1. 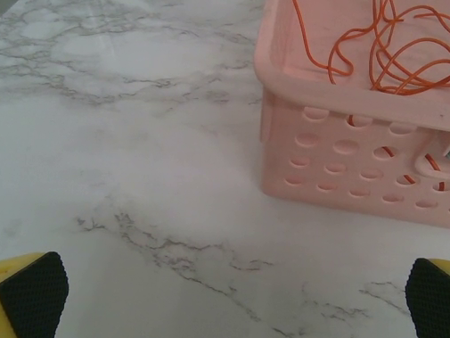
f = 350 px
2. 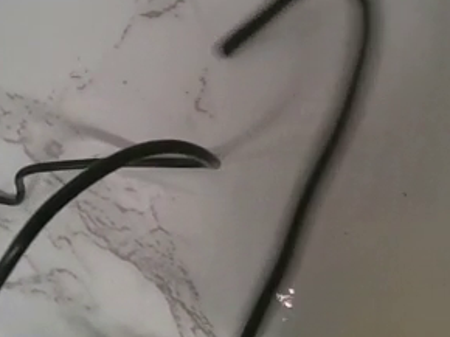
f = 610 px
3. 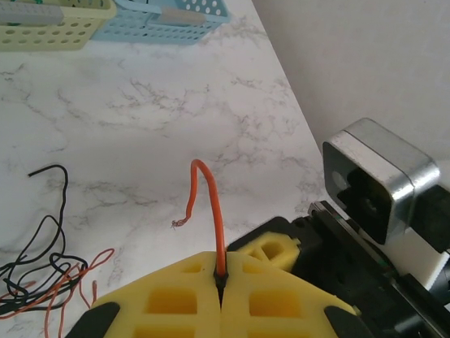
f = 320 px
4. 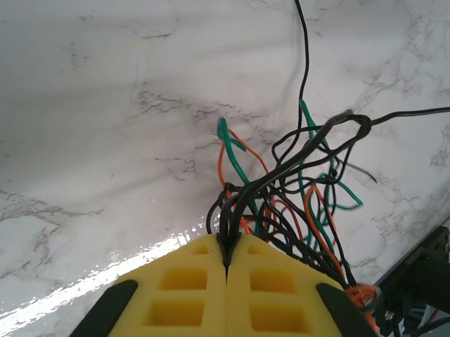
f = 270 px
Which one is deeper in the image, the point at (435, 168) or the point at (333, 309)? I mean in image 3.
point at (435, 168)
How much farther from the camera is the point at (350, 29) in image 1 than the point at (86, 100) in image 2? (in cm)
13.7
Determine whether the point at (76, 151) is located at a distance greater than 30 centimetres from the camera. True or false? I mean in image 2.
false
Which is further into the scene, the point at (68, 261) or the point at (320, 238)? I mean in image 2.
point at (68, 261)
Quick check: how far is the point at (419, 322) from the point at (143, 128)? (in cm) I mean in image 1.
16.7
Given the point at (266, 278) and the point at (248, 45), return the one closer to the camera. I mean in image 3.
point at (266, 278)
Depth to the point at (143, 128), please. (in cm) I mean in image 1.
20.8
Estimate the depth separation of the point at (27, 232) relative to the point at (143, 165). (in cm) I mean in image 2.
2.4
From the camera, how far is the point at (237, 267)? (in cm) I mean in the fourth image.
7.1
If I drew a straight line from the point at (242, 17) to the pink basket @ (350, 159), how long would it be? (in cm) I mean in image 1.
18.9
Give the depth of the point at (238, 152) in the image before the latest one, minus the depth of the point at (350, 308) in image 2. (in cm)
43.0
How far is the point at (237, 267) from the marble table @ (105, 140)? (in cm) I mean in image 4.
11.0
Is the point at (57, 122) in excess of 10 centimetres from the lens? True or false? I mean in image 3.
true
